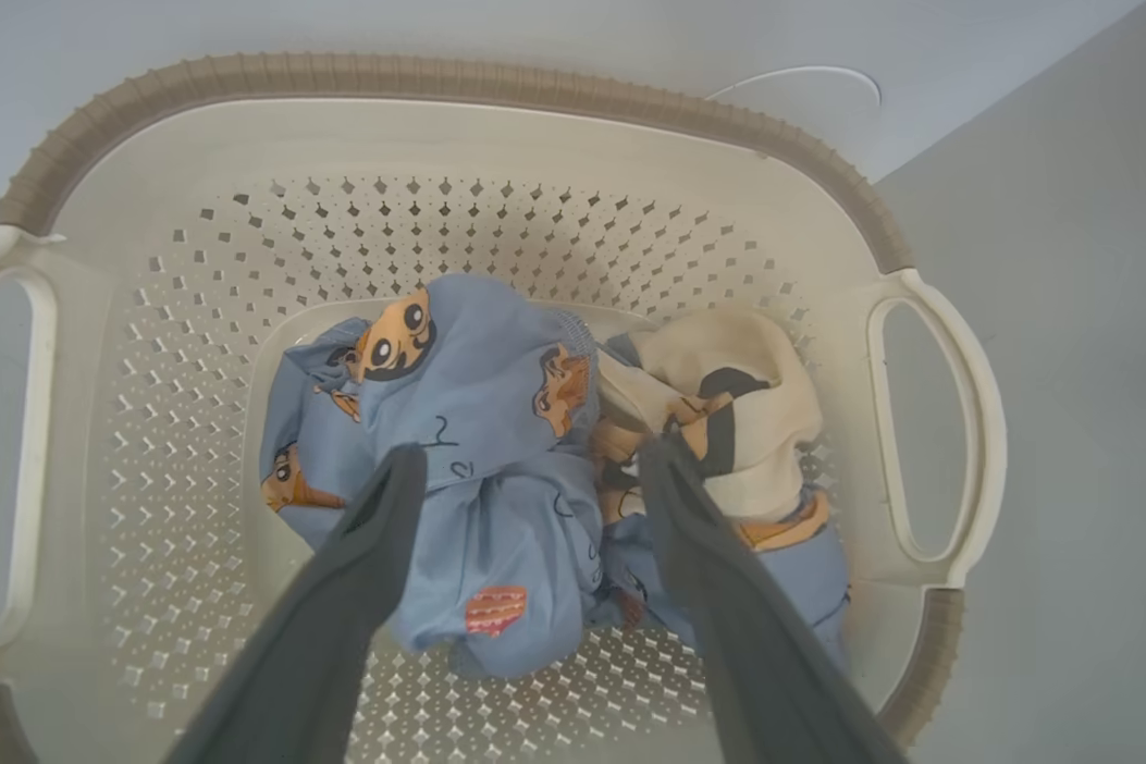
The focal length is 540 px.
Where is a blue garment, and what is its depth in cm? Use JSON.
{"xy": [464, 376], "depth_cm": 16.4}
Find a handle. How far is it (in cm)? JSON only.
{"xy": [909, 292], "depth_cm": 17.8}
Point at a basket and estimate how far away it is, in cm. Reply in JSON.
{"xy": [266, 185], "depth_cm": 17.9}
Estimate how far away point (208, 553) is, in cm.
19.6
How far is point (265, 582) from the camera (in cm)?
22.3
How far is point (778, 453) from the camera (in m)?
0.167
